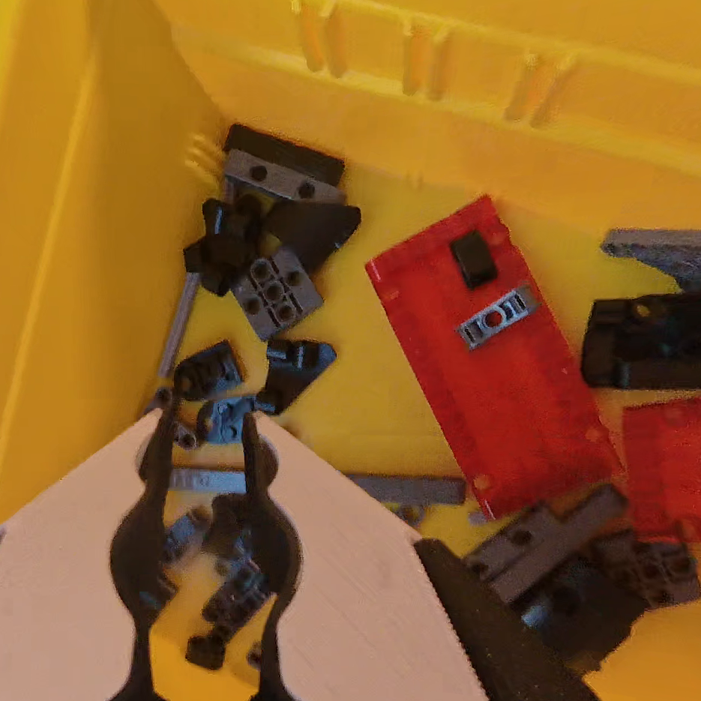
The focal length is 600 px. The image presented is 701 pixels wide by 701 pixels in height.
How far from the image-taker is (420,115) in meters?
0.172

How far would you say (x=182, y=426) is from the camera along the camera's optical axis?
208 millimetres

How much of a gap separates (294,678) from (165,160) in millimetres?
156

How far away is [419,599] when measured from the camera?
0.274 feet

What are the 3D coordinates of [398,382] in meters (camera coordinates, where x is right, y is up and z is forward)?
(0.014, -0.013, 0.208)

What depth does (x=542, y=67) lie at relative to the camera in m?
0.142

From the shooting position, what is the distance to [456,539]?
20.3 cm

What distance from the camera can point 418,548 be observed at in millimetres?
95

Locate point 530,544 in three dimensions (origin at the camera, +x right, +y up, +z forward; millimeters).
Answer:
(54, -62, 193)

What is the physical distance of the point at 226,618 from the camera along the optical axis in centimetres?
20.4

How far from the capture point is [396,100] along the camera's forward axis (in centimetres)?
16.7

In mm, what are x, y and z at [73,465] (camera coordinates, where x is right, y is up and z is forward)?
(-89, -37, 178)

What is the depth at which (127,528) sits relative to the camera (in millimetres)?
88
